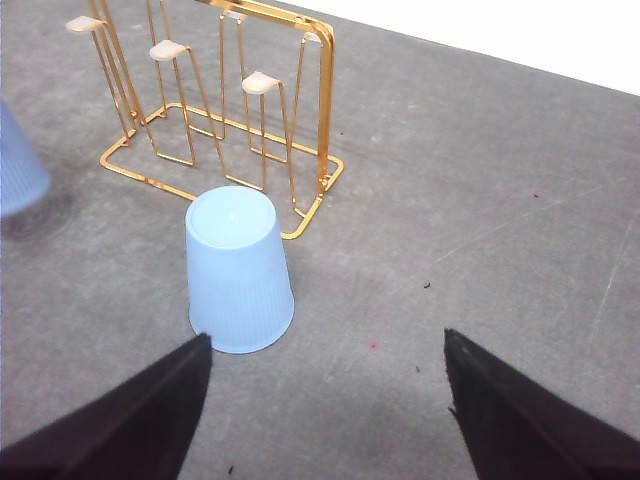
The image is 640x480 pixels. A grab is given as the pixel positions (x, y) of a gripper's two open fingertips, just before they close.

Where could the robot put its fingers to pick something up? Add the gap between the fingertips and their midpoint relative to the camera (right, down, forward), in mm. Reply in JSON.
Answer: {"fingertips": [[170, 265], [296, 248]], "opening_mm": 84, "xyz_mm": [-63, 12, 305]}

